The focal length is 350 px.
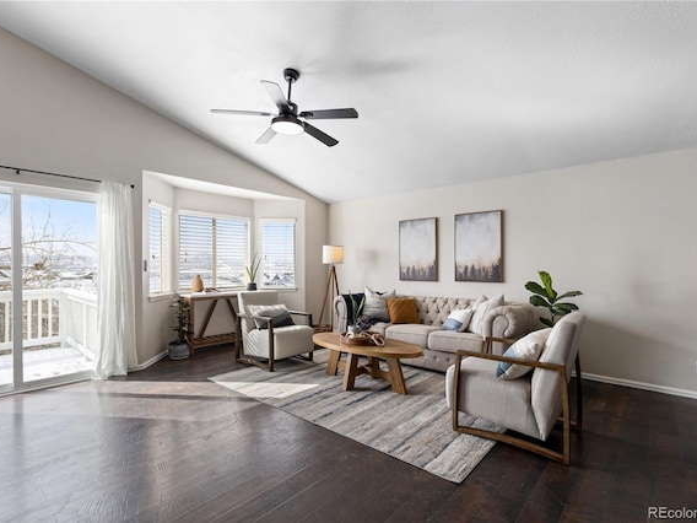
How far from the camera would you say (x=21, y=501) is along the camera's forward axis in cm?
193

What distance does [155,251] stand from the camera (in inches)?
208

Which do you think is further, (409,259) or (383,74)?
(409,259)

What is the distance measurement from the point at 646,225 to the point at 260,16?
442 cm

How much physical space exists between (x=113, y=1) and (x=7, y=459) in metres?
3.64

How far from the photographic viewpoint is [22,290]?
3606 mm

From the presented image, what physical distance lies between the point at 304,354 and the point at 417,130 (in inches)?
133

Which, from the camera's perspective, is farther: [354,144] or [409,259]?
[409,259]

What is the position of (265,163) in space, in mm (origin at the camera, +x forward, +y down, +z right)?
(5677, -1592, -1360)

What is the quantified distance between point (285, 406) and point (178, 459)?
3.62 ft

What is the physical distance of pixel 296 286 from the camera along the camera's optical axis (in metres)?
6.67

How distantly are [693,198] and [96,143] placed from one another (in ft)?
21.6

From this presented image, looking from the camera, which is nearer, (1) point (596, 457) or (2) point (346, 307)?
(1) point (596, 457)

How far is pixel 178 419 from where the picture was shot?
303cm

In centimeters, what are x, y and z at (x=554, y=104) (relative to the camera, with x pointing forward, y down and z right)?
(335, -146, 191)

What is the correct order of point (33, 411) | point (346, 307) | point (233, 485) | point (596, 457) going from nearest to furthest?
point (233, 485)
point (596, 457)
point (33, 411)
point (346, 307)

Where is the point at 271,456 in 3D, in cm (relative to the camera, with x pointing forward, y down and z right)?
(247, 138, -55)

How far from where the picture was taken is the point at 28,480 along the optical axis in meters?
2.12

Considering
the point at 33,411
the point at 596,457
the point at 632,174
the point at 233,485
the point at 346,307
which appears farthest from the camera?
the point at 346,307

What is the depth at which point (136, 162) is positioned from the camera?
174 inches

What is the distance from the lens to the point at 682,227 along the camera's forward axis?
3.79m

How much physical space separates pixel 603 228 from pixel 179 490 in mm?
4849

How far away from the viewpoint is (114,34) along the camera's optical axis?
10.8 ft
